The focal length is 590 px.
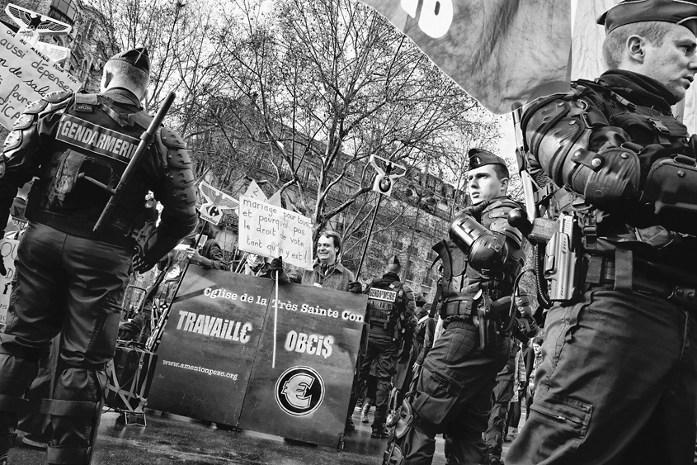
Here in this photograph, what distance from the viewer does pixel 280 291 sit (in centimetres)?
659

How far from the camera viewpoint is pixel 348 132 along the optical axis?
21.6m

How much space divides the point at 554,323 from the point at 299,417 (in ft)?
14.3

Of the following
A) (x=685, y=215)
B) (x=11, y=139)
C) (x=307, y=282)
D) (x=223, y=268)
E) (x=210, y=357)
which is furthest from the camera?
(x=307, y=282)

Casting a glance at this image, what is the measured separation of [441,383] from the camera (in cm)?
369

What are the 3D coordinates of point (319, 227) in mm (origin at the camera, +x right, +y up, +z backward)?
(-1004, 172, -20594)

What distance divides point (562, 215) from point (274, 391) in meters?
4.57

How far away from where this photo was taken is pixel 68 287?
11.1ft

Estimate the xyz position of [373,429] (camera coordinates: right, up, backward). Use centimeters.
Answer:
(33, -264, -795)

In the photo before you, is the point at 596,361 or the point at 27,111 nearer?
the point at 596,361

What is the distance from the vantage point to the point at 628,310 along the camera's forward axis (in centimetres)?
201

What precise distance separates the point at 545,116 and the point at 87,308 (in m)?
2.56

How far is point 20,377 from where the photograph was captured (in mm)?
3225

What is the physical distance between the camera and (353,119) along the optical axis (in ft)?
70.8

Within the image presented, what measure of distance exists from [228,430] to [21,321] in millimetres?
3404

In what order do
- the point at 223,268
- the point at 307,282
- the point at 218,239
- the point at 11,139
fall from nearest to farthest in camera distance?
the point at 11,139
the point at 223,268
the point at 307,282
the point at 218,239

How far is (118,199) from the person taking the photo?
11.3 ft

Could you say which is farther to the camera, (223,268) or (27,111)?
(223,268)

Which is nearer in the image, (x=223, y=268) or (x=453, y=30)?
(x=453, y=30)

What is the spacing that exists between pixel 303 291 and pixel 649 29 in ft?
15.7

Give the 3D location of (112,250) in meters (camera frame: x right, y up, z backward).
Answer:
(-1.37, -0.11, -3.43)

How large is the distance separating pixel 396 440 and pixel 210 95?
20.7m

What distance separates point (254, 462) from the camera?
4727mm
